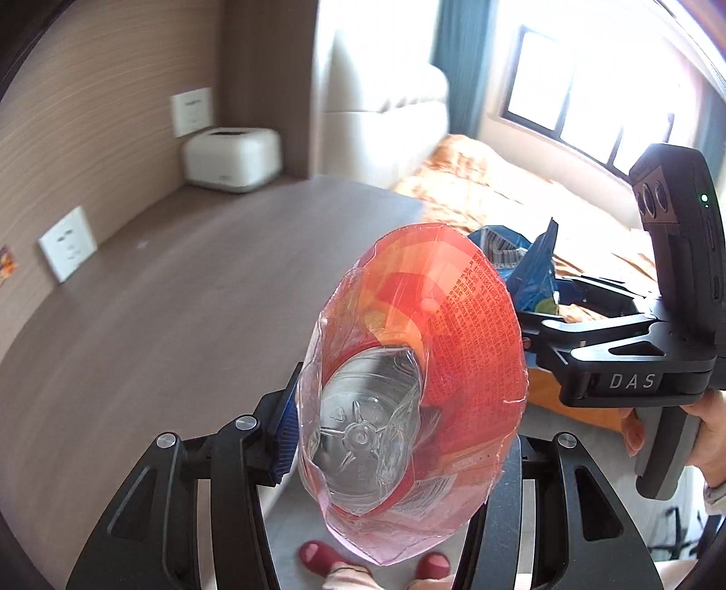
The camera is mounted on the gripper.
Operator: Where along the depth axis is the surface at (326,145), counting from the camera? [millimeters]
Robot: 605 millimeters
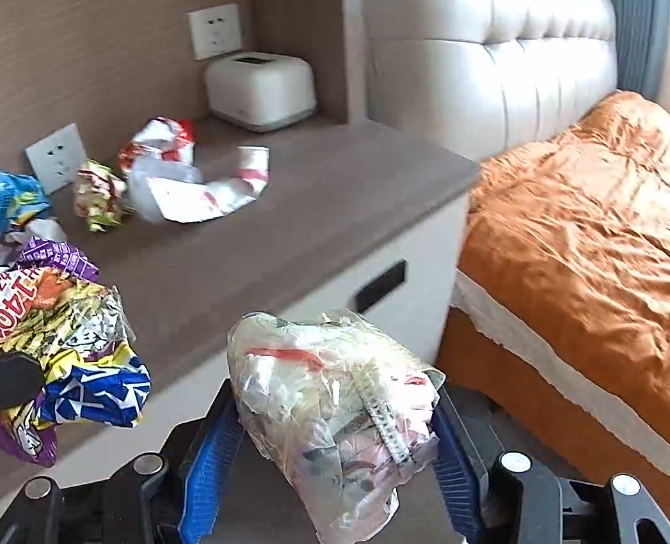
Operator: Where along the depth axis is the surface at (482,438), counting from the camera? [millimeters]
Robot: 82 millimeters
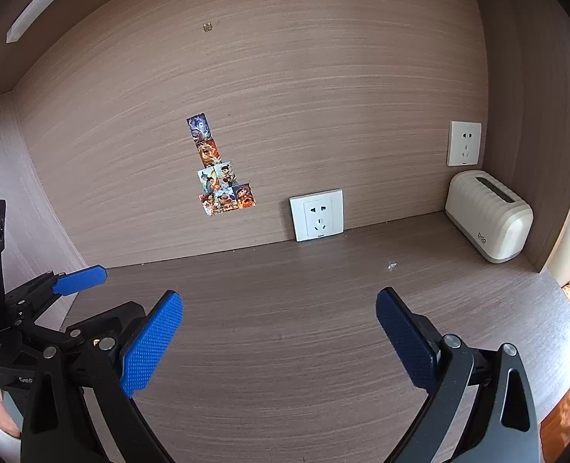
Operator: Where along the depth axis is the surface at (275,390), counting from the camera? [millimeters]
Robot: 220 millimeters
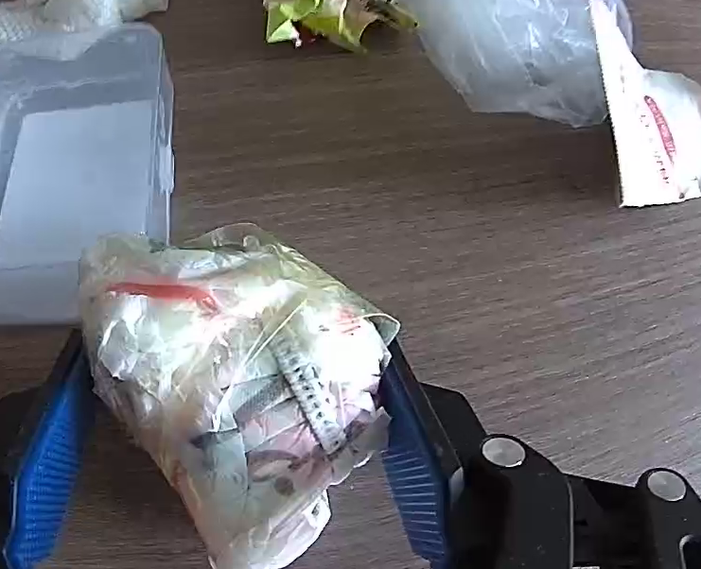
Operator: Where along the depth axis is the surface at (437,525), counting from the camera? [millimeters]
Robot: 79 millimeters
